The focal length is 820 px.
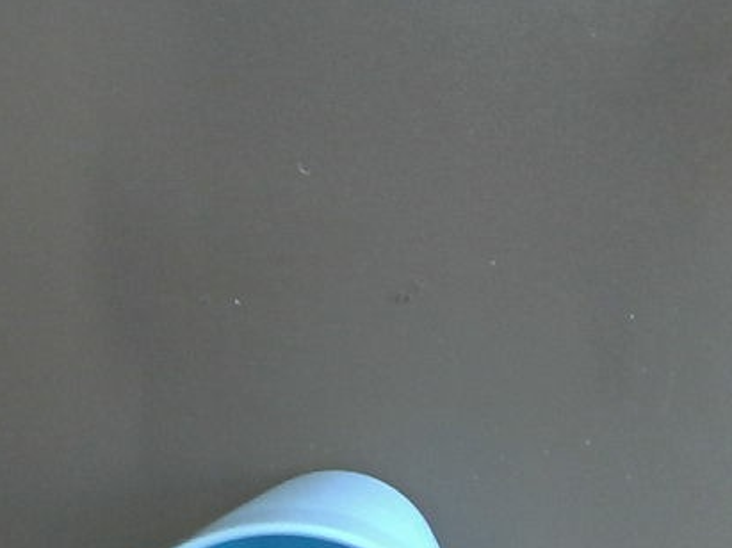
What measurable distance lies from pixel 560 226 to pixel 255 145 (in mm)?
87

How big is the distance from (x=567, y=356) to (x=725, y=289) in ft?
0.156

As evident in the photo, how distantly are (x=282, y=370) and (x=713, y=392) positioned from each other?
118 mm

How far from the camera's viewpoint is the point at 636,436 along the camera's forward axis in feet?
0.724

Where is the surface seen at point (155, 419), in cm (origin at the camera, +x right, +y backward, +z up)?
(-5.7, -23.1, -3.9)

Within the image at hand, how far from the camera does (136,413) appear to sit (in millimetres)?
231

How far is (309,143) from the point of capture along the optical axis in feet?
0.750

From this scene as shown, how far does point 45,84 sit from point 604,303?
0.165 meters

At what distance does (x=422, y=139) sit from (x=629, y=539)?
0.123 metres

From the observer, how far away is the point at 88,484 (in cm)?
23.2

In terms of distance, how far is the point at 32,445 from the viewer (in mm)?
233

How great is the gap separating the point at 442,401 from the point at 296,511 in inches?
2.49

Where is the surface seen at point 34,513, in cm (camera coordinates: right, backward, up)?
(-8.9, -23.3, -6.5)

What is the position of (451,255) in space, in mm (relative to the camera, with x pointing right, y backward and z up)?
(24, -225, 5)

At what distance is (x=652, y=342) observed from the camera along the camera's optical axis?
0.724 ft

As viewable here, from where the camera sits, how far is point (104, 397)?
232 millimetres

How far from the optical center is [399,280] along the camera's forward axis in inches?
8.91

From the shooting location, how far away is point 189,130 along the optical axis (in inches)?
9.09
